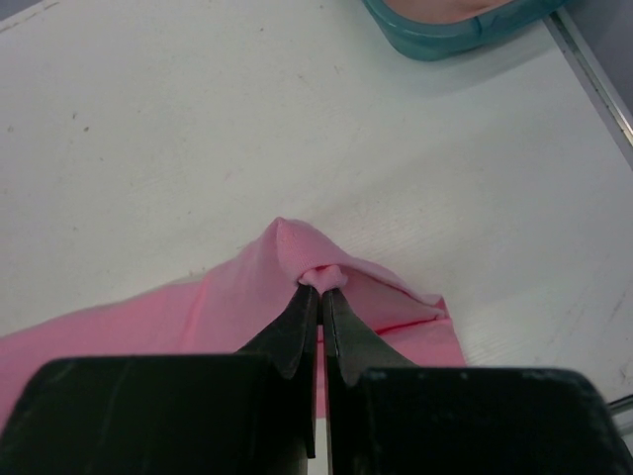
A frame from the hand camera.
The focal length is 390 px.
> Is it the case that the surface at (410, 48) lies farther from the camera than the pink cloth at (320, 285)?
Yes
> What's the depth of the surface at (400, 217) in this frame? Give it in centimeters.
Approx. 41 centimeters
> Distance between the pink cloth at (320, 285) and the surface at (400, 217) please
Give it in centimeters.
Approx. 28 centimeters
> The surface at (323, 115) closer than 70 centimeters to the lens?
Yes
